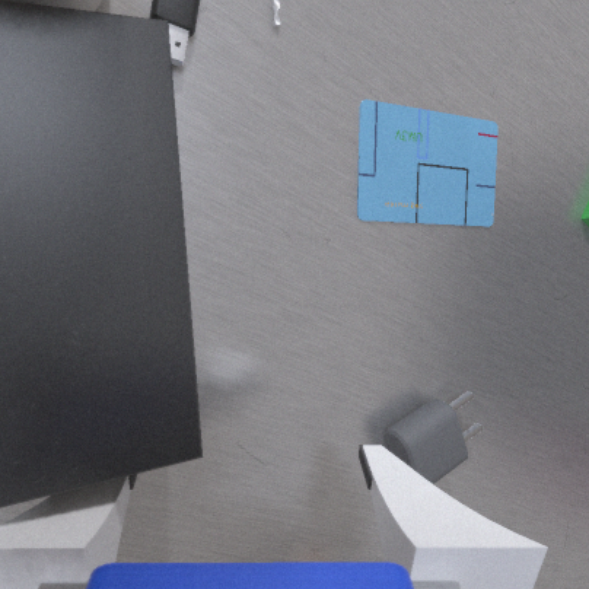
[request] Quick one: the card at pixel x=424, y=166 or the box at pixel x=9, y=257, which is farther out from the camera?
[reply] the card
[request] Is it the case that the spot at pixel x=290, y=350 is closer to the camera than the spot at pixel x=476, y=210? (yes/no)
[reply] yes
[request] Depth check: which is nearer the camera, the spot at pixel x=467, y=43 or the spot at pixel x=325, y=184?
[reply] the spot at pixel x=325, y=184
